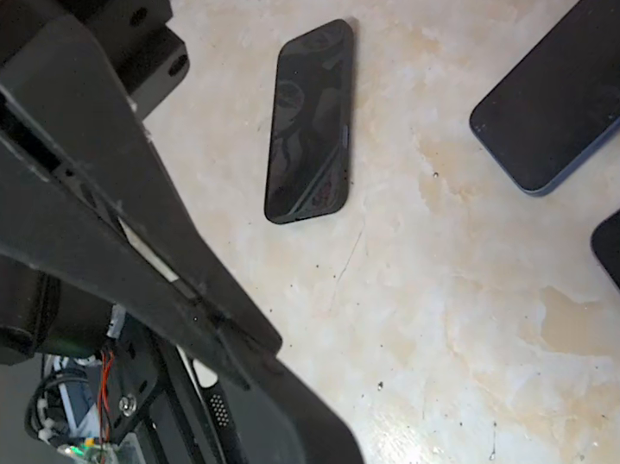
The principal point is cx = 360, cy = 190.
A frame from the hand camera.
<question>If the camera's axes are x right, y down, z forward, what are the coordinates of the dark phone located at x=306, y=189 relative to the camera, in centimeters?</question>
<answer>(-2.6, 0.9, 42.4)</answer>
